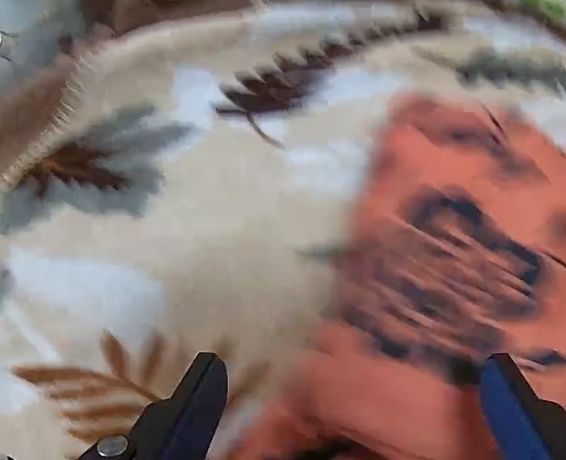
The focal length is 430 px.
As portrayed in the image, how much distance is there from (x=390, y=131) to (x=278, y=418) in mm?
150

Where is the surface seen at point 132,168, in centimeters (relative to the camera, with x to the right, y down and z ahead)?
(-9.9, -4.0, 26.9)

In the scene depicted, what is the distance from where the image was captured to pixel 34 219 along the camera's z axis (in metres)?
0.249

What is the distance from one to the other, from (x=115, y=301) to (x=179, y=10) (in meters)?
0.259

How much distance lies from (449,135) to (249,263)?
0.114 meters

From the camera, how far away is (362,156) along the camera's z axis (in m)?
0.245

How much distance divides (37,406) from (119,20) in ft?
1.063

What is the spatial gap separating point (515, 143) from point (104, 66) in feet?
0.969

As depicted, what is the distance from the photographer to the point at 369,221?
7.34 inches

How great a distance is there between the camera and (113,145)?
28.8 cm

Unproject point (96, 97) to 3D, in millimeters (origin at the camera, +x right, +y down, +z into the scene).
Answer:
(-151, -104, 310)

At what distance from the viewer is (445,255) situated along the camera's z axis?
0.158 metres

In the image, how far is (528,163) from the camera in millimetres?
177

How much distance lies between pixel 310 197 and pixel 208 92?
0.136 meters

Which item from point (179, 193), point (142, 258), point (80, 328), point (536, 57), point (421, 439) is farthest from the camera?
point (536, 57)

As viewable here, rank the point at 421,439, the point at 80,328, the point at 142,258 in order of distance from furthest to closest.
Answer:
the point at 142,258 > the point at 80,328 > the point at 421,439

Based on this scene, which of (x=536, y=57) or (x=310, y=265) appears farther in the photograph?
(x=536, y=57)

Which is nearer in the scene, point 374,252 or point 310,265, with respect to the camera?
point 374,252

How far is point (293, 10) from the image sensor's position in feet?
1.044

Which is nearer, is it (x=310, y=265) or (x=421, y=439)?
(x=421, y=439)

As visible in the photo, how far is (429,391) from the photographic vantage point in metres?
0.126

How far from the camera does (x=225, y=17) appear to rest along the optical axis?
0.315m

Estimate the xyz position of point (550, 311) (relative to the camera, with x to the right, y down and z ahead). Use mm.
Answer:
(100, 31, 138)
